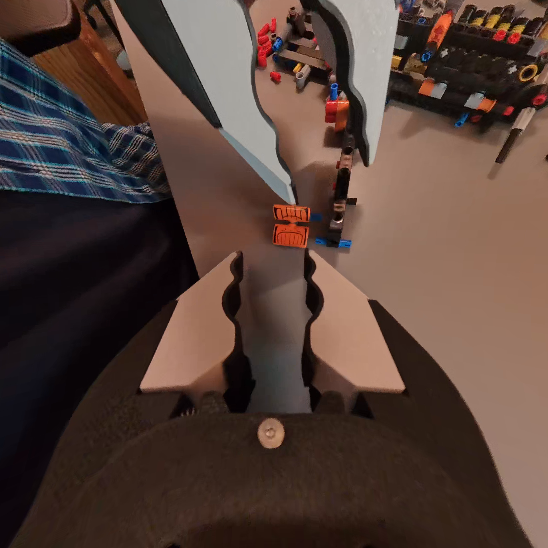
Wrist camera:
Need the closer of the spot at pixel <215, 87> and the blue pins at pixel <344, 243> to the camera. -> The spot at pixel <215, 87> is closer.
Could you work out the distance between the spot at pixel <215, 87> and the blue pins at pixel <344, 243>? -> Just about 10.7 centimeters.
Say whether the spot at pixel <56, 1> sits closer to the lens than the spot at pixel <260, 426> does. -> no
